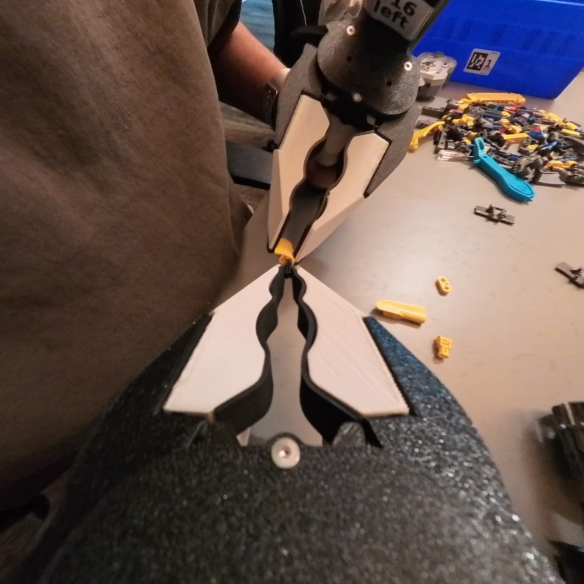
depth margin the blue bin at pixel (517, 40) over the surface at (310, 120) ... 8.6 inches
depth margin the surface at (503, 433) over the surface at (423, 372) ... 3.4 inches
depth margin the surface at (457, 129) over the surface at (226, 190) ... 5.6 inches
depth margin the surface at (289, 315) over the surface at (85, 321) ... 3.0 inches
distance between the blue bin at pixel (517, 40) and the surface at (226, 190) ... 20.8 inches
